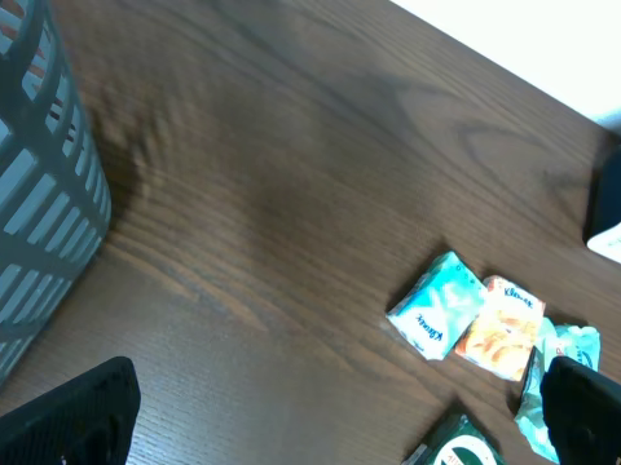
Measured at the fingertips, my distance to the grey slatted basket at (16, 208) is 6.0 in.
